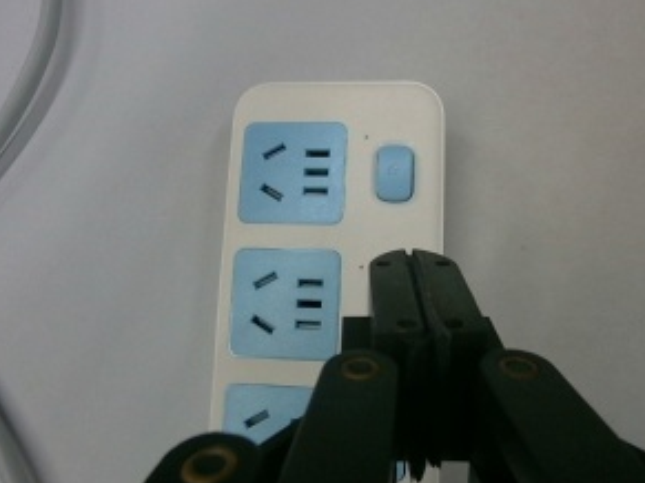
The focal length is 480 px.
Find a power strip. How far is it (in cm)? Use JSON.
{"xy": [340, 142], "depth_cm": 15.6}
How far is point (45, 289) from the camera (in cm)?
18.9
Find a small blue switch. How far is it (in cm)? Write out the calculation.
Location: (395, 153)
Opposite edges: (394, 145), (394, 202)
Size in the image = 202 - 145 = 57 px
Physical size: about 1.9 cm
Depth = focal length * physical size / size in the image = 480 * 1.9 / 57 = 16.0 cm
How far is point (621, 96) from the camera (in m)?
0.182
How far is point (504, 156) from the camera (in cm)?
18.2
